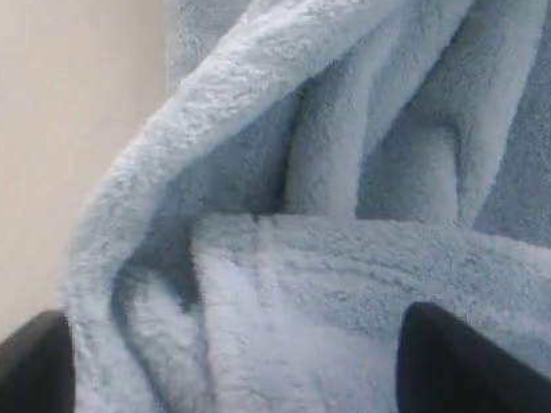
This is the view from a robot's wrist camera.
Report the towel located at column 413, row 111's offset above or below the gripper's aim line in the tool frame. Estimate: 30 mm up.
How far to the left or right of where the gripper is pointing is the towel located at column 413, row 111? Just about 51 mm right.
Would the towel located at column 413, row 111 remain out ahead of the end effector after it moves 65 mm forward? yes
